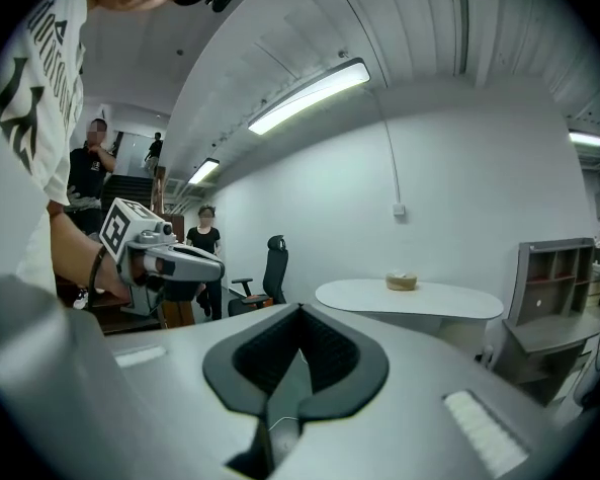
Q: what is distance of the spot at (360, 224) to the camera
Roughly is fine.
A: 1.3 meters
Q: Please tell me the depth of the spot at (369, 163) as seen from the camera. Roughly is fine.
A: 1.2 meters
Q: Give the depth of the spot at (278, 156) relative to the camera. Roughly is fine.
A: 1.9 meters
